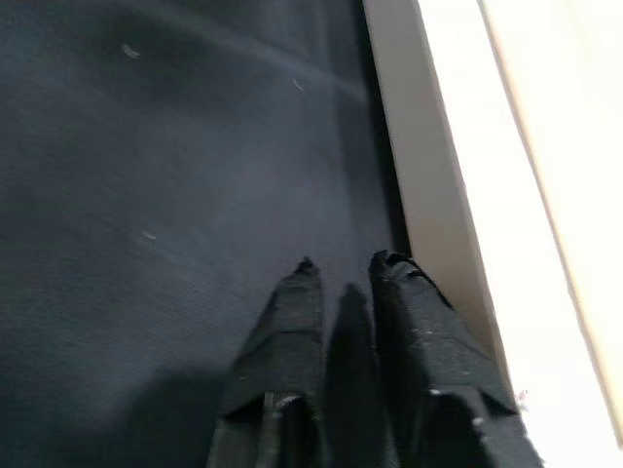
> Calculate the distance from pixel (453, 359) to pixel (449, 91). Use m. Number only.
0.083
> Calculate the distance from pixel (36, 244) to pixel (322, 178). Use m. Number only.
0.084
> Calculate the distance from pixel (273, 42) to pixel (185, 184). Use m. Number only.
0.072
> Can you see whether pixel (273, 42) or pixel (185, 184) is farther from the camera?
pixel (273, 42)
> What depth does the camera see pixel (453, 359) at? Use m. Number only.
0.064
> Depth of pixel (46, 48) from the viewer? Use m. Number only.
0.119
> What depth would a depth sensor at the camera report for pixel (322, 178)? Use m. Number only.
0.136
> Where along the depth axis is pixel (449, 91), counting from the camera? Use m. Number only.
0.117
